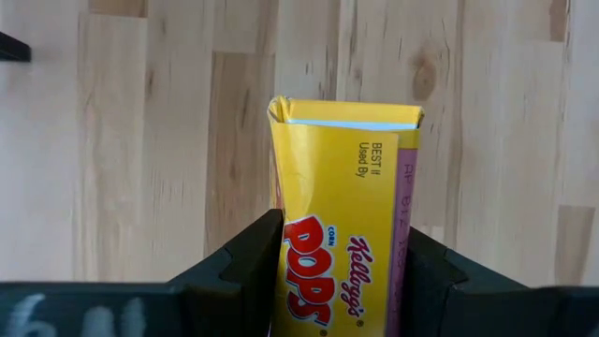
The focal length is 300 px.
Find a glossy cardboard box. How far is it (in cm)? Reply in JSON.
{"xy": [342, 225], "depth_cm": 6.5}
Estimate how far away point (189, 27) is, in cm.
20.7
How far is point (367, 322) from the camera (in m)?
0.067
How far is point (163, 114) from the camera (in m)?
0.207
